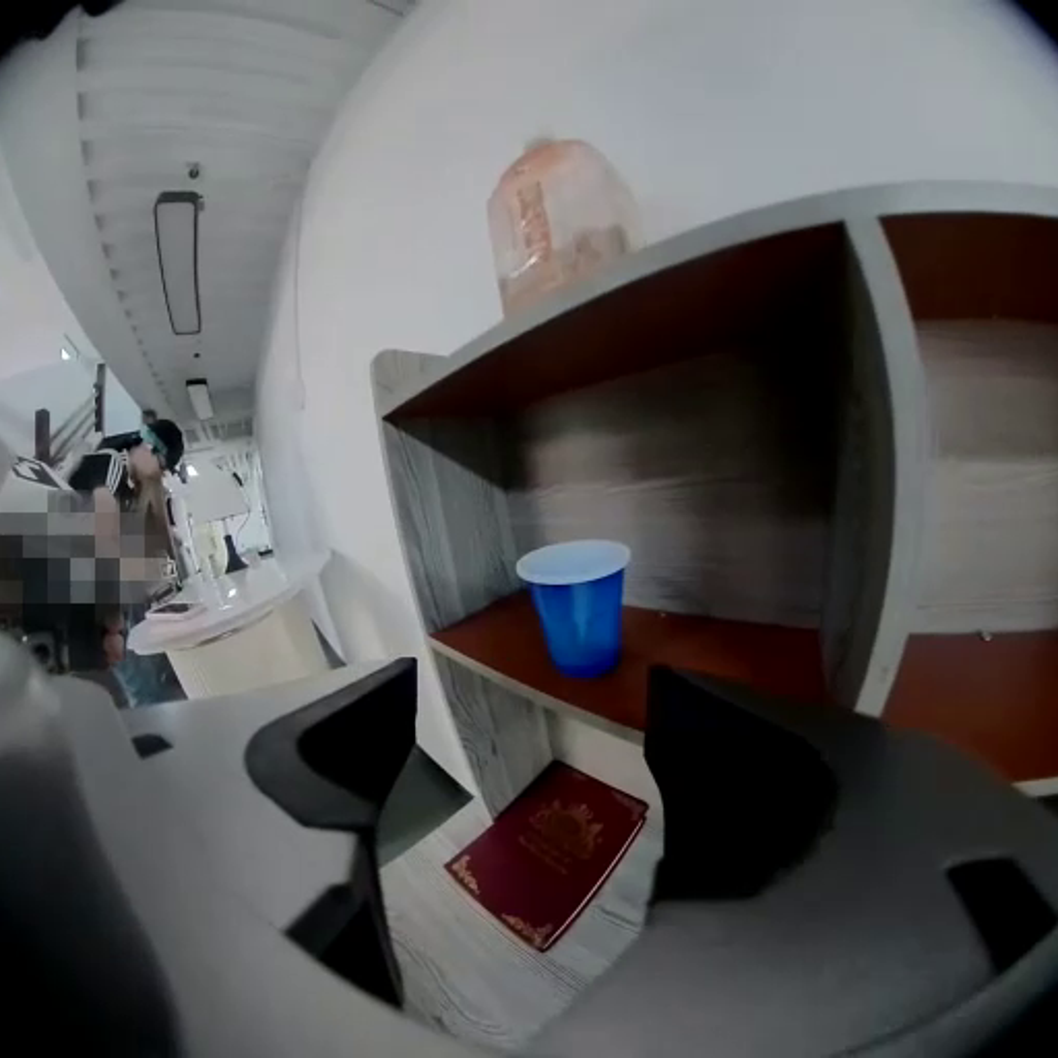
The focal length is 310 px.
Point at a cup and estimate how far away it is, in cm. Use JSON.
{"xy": [579, 606], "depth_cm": 17.5}
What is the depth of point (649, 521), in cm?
25.3
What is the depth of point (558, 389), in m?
0.267
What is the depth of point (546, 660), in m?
0.221
